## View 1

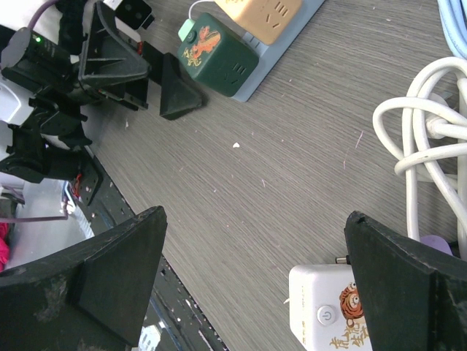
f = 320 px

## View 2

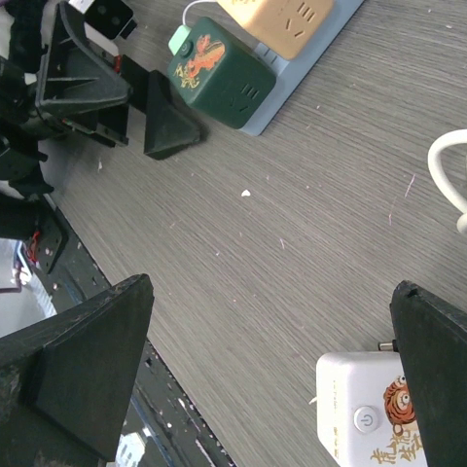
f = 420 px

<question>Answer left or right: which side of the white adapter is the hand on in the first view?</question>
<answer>Left.</answer>
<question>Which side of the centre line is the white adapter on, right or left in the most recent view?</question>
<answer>Right.</answer>
